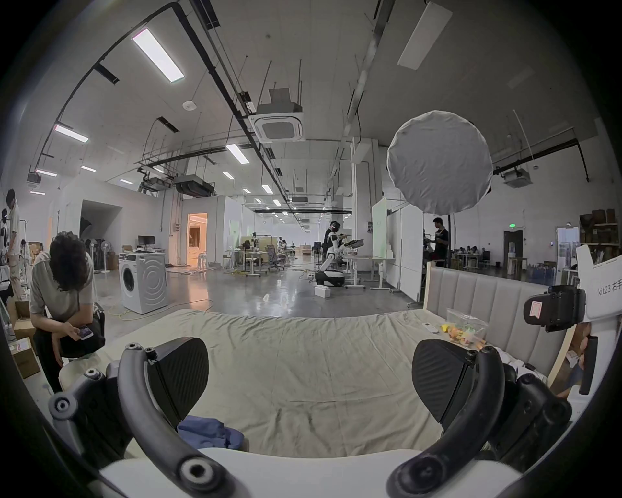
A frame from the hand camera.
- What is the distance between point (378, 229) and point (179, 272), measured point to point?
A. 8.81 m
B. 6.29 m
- B
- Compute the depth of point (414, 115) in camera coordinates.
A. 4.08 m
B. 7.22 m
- A
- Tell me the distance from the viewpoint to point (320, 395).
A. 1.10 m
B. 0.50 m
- B
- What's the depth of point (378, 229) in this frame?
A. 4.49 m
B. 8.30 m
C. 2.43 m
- A
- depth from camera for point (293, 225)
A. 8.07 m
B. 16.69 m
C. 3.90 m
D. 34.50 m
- A
